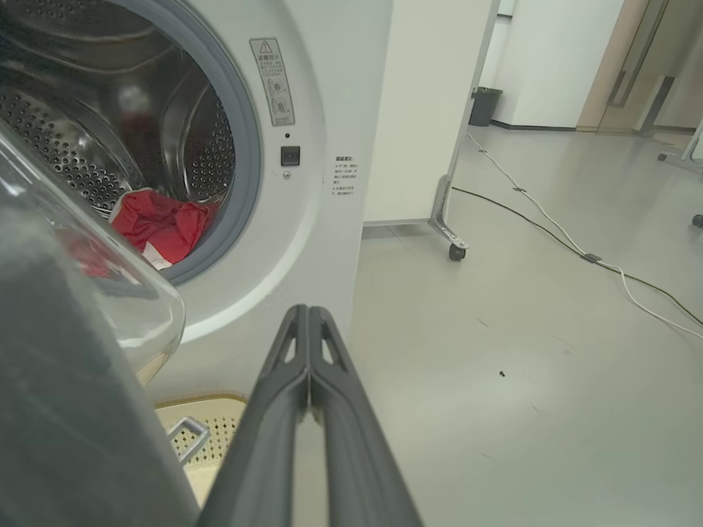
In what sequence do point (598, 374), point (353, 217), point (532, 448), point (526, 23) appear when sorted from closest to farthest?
point (353, 217) → point (532, 448) → point (598, 374) → point (526, 23)

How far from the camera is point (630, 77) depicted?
3.029m

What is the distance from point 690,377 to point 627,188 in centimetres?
153.1

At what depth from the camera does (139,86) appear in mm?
521

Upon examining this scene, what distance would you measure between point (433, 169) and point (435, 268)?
1.056 ft

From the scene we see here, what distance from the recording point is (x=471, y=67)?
101.6 centimetres

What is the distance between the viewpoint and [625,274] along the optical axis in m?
1.228

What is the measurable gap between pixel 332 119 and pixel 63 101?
1.522 feet

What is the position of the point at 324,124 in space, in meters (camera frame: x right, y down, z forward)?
(-0.027, -0.143, 0.364)

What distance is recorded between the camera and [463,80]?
1.028 metres

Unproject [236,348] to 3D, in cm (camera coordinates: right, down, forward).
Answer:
(-16.0, 12.0, 49.0)

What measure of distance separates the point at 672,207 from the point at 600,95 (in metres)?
1.695

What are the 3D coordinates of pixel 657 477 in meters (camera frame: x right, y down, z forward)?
(0.517, 0.362, 0.631)

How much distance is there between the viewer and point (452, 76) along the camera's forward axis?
1011mm

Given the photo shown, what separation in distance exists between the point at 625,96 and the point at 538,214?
2.476 metres

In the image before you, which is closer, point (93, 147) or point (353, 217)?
point (353, 217)

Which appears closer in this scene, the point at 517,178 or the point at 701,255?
the point at 701,255

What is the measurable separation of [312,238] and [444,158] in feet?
2.804

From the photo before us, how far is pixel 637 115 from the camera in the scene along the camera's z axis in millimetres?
3267

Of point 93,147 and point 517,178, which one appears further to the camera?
point 517,178

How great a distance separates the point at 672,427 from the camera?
28.55 inches

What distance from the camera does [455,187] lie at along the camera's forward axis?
1781mm

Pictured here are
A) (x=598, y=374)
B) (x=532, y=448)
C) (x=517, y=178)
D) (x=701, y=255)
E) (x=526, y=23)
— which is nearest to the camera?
(x=532, y=448)
